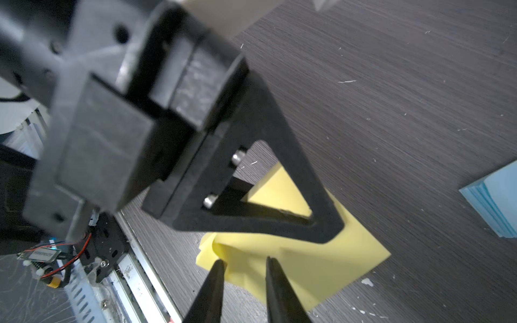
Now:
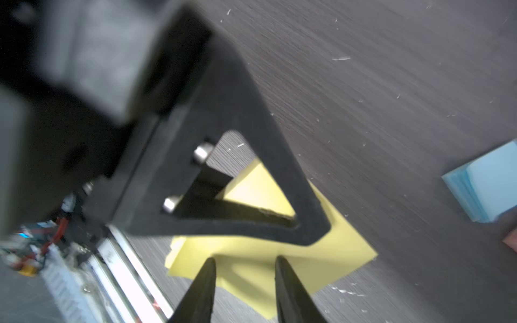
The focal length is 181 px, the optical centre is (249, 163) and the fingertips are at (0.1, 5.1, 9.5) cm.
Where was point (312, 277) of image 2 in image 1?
[327, 279]
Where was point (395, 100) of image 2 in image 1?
[403, 117]
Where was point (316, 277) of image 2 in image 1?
[331, 279]
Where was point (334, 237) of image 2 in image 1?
[348, 236]
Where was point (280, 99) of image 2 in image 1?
[291, 120]
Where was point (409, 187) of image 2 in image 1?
[426, 202]
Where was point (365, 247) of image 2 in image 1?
[378, 246]
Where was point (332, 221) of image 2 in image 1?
[345, 220]
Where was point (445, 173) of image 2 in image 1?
[462, 187]
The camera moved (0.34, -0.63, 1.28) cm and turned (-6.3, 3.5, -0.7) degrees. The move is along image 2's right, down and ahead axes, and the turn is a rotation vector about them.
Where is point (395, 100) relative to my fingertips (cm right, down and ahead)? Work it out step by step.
In image 1: (403, 117)
Lens distortion: small
Without the rotation = (403, 117) rotated by (6.3, -3.5, 0.7) degrees = (390, 100)
Disparity in x = 390 − 395 = -5 px, too small to triangulate
Estimated depth ≈ 22.1 cm
Right of the camera ≈ 18.0 cm
Down from the camera ≈ -7.1 cm
From the fingertips = (right, down, depth) − fingertips = (18.0, -7.1, 22.1) − (0.1, 5.1, 9.5) = (17.9, -12.2, 12.6) cm
Between the fingers? no
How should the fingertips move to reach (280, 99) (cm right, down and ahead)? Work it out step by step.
In image 1: (291, 120)
Lens distortion: small
Without the rotation = (291, 120) rotated by (6.3, -3.5, 0.7) degrees = (281, 99)
Disparity in x = 281 − 280 = 1 px, too small to triangulate
Estimated depth ≈ 24.7 cm
Right of the camera ≈ 4.3 cm
Down from the camera ≈ -8.1 cm
From the fingertips = (right, down, depth) − fingertips = (4.3, -8.1, 24.7) − (0.1, 5.1, 9.5) = (4.2, -13.2, 15.2) cm
Between the fingers? no
